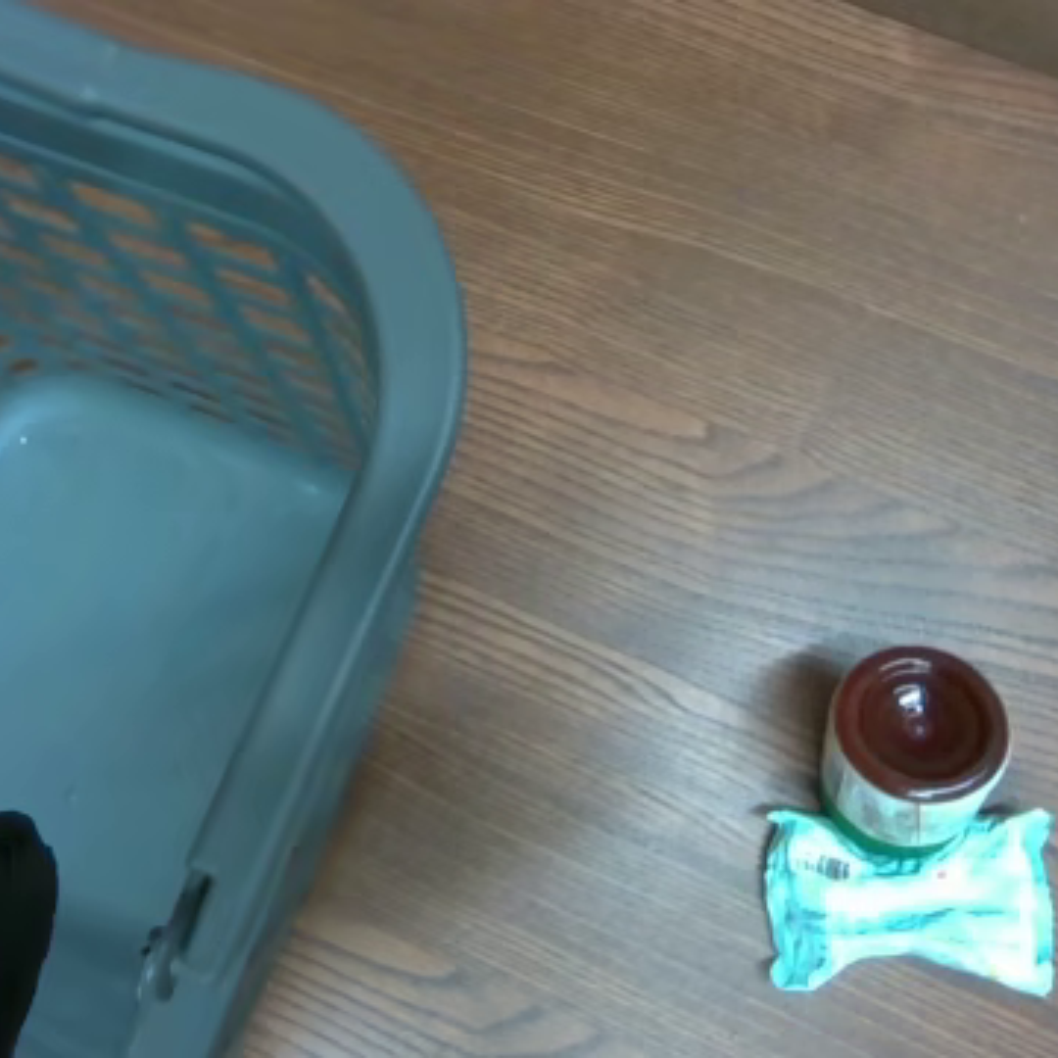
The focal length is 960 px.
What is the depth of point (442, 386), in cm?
19.3
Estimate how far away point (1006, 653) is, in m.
0.457
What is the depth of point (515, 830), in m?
0.446
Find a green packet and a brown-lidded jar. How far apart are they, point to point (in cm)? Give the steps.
Green packet: at (950, 906), depth ≈ 40.9 cm
Brown-lidded jar: at (918, 747), depth ≈ 36.1 cm
Offset in the image plane ≈ 8.6 cm
Depth offset = 40.9 - 36.1 = 4.8 cm
Distance = sqrt(offset in the image plane^2 + depth offset^2) = sqrt(8.6^2 + 4.8^2) = 9.8 cm
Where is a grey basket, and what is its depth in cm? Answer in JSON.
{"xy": [36, 333], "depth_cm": 41.1}
